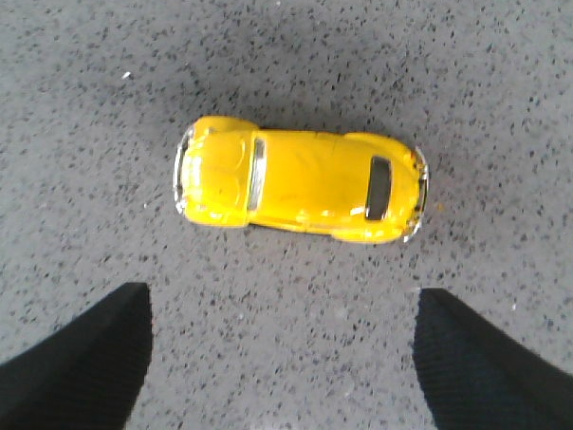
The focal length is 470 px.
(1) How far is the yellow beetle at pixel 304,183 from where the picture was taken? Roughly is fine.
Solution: In camera coordinates, the yellow beetle at pixel 304,183 has a depth of 18 cm.
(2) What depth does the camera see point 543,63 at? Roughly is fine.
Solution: Seen from the camera, point 543,63 lies at a depth of 21 cm.
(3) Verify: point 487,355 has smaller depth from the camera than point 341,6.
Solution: Yes
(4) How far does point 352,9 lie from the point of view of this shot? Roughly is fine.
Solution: In camera coordinates, point 352,9 has a depth of 22 cm.
